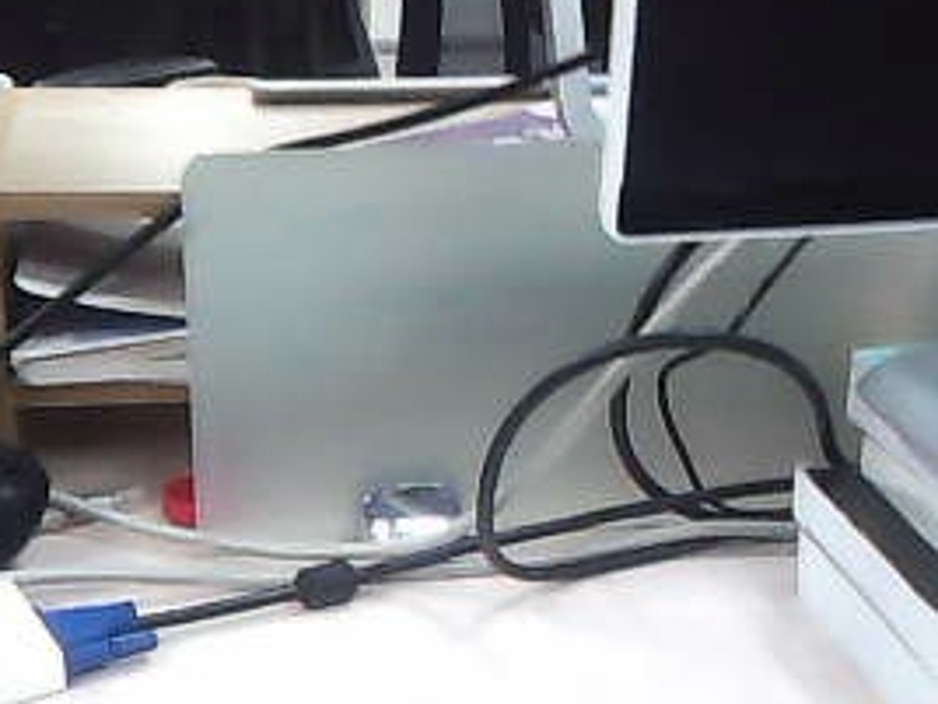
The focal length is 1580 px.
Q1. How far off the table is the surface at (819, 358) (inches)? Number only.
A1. 3.2

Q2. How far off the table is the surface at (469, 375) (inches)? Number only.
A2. 2.7

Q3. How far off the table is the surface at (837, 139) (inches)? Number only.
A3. 7.7

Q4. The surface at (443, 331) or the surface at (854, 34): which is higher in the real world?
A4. surface at (854, 34)

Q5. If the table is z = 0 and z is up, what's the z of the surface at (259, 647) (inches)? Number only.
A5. 0.0

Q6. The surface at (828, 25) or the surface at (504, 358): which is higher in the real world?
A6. surface at (828, 25)

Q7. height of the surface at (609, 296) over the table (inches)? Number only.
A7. 3.9

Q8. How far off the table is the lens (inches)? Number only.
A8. 11.7

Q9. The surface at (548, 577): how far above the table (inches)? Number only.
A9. 0.0

